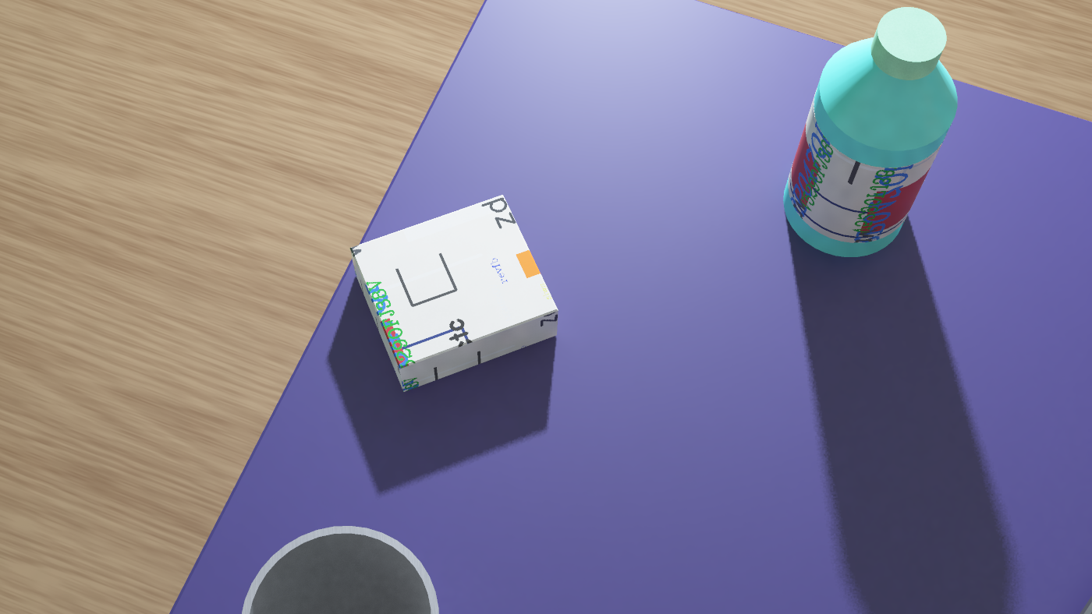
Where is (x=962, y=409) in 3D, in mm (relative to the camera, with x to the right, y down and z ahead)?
(203, 50, 678)

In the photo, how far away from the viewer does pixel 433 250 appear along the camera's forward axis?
68.1cm

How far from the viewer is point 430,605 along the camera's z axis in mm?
529

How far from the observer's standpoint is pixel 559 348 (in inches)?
27.12

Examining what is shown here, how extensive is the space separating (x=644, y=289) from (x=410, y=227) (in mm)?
122

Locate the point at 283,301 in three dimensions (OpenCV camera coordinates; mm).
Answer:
(-263, -6, 1389)

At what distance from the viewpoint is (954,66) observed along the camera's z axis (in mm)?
1538

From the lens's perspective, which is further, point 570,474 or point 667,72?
point 667,72

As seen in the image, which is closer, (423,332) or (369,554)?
(369,554)

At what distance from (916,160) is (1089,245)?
14.3 centimetres

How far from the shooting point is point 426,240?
68.3cm

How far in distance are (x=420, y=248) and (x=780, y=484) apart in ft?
0.682

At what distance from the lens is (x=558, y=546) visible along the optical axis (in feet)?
2.108

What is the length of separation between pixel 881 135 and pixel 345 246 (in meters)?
0.870

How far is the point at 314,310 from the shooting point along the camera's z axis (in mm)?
1385

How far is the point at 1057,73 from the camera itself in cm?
153.6

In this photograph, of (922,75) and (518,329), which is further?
(518,329)

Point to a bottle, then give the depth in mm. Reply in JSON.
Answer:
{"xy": [871, 136], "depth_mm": 627}
